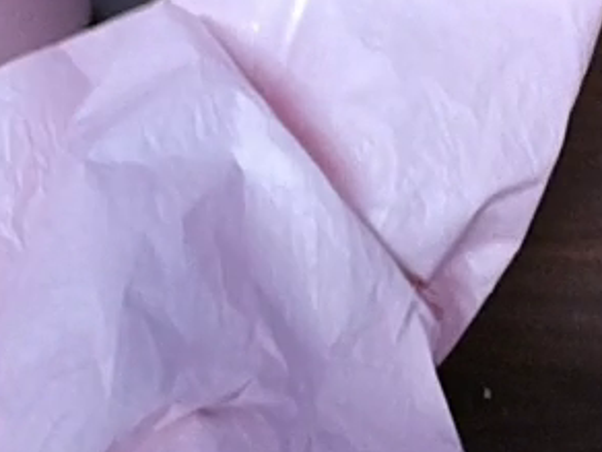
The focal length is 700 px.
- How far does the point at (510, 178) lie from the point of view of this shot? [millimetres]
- 161 millimetres or so.
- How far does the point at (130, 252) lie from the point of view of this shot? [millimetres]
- 136 millimetres or so.
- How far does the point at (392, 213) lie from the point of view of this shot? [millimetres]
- 161 millimetres or so.
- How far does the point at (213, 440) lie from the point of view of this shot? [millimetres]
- 124 millimetres or so.
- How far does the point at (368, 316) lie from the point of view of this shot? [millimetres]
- 149 millimetres or so.
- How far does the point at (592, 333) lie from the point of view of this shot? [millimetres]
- 203 millimetres or so.
